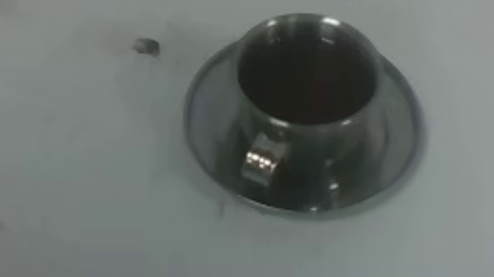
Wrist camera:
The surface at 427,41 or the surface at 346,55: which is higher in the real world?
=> surface at 346,55
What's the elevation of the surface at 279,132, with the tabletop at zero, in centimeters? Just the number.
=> 3.4
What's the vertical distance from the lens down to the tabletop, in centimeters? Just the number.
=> 35.7
